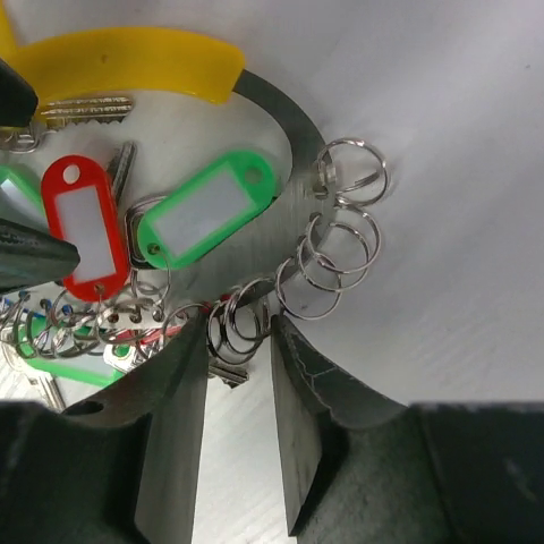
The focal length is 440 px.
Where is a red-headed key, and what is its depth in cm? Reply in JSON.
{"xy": [79, 206], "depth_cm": 14.3}
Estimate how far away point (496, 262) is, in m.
0.14
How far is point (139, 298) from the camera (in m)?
0.15
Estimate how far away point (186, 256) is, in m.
0.14
